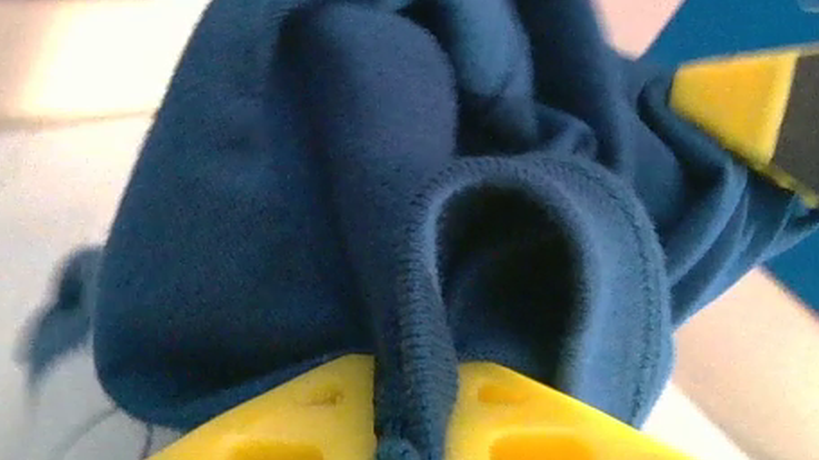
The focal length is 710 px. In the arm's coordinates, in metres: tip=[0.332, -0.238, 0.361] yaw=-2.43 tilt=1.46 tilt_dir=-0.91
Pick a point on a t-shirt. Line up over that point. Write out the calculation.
T-shirt: pixel (369, 173)
Going straight down, the gripper lands: below the picture
Offset right in the picture ≈ -0.012 m
Offset up in the picture ≈ 0.034 m
Picture right, in the arm's axes = (cos(yaw), sin(yaw)) = (cos(-2.43), sin(-2.43)) = (-0.757, -0.653)
Picture up, in the arm's axes = (-sin(yaw), cos(yaw)) = (0.653, -0.757)
Move = offset right × picture right + offset up × picture up = -0.012 × (-0.757, -0.653) + 0.034 × (0.653, -0.757) = (0.031, -0.018) m
Goal = tip + move = (0.332, -0.238) + (0.031, -0.018) = (0.363, -0.256) m
Distance to move = √(0.031² + (-0.018)²) = 0.036 m
Already lined up (within 0.02 m)? 0.036 ≥ 0.02, so no
